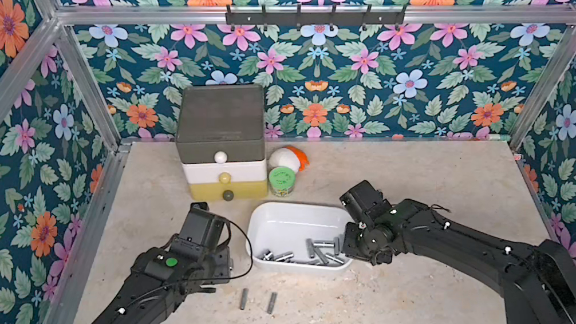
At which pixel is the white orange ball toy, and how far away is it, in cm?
(290, 157), 112.7 cm
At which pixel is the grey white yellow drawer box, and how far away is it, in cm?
(221, 138), 94.2 cm
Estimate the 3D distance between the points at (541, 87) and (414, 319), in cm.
68.9
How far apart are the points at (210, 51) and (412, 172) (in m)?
0.62
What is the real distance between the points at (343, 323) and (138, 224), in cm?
55.5
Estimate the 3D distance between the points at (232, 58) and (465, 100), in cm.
64.8
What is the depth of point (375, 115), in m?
1.20
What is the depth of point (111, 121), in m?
1.21
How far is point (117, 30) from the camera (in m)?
0.99
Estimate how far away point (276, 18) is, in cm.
94.2
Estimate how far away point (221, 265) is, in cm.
74.7
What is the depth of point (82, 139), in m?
1.12
